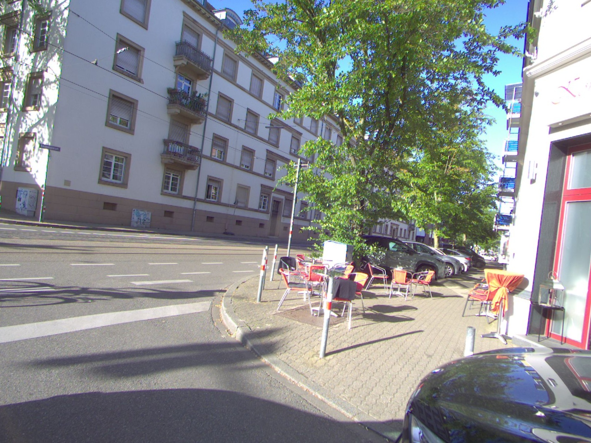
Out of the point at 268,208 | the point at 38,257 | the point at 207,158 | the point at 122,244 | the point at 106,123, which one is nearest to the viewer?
the point at 38,257

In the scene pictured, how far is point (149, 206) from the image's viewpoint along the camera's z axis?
80.5 ft

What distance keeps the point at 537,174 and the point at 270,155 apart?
30.5 meters

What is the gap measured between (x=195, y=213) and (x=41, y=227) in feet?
36.7

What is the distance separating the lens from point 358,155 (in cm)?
1063

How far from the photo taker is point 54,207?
19790 millimetres

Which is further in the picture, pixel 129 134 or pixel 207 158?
pixel 207 158

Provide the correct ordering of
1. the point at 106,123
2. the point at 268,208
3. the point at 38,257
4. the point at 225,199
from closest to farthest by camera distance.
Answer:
1. the point at 38,257
2. the point at 106,123
3. the point at 225,199
4. the point at 268,208

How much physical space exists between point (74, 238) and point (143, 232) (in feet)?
25.8

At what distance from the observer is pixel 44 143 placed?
64.8 feet

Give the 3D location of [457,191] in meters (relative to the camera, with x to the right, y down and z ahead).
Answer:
(12.48, -2.21, 27.50)

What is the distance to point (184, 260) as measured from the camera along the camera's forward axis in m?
12.2

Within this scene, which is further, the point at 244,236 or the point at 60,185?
the point at 244,236

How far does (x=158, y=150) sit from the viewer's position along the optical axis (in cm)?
2475

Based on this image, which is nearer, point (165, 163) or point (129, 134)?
point (129, 134)

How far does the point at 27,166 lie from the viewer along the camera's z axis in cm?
2088

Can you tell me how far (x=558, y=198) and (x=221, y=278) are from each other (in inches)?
306

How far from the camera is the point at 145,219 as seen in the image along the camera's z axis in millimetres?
23955

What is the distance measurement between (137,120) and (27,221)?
336 inches

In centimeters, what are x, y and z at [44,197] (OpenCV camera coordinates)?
(-1173, -107, 1792)

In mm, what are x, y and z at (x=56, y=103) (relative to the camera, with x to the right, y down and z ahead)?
(-12089, -5731, 19482)

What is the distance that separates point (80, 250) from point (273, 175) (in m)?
25.7

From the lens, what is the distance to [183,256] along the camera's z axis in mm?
12928
